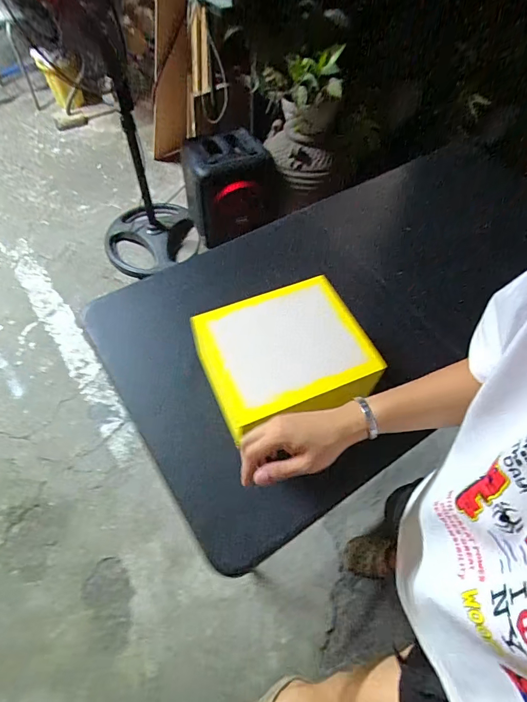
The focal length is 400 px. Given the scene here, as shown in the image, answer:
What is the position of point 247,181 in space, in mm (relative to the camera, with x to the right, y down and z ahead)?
(-54, -572, 1336)

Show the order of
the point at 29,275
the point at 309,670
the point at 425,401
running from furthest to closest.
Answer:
the point at 29,275 > the point at 309,670 > the point at 425,401

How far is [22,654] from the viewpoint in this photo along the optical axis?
1.10 meters

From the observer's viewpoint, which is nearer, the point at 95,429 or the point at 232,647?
the point at 232,647

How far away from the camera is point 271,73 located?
1.33m

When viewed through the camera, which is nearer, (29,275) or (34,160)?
(29,275)

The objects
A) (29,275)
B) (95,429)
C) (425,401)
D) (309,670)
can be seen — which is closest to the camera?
(425,401)

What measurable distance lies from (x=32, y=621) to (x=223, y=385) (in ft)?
3.51

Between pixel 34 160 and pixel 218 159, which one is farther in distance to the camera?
pixel 34 160

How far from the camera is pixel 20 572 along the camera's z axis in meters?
1.21

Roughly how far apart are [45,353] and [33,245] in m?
0.67

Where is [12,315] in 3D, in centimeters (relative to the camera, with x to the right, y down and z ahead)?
(-107.4, -15.0, 169.5)

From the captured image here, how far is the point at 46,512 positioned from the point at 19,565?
15.8 centimetres

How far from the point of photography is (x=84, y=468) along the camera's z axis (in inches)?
53.92

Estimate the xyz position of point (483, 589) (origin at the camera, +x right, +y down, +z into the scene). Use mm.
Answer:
(199, 216, 359)

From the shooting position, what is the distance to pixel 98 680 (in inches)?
42.73

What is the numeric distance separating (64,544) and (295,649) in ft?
2.51

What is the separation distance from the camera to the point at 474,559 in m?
0.38

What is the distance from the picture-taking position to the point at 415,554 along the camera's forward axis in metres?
0.53

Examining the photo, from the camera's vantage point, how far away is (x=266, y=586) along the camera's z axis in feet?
3.98

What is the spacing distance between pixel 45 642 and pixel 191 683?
1.403 feet

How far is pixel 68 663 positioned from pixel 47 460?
597mm

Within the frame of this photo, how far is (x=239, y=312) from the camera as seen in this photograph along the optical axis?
68.2 centimetres
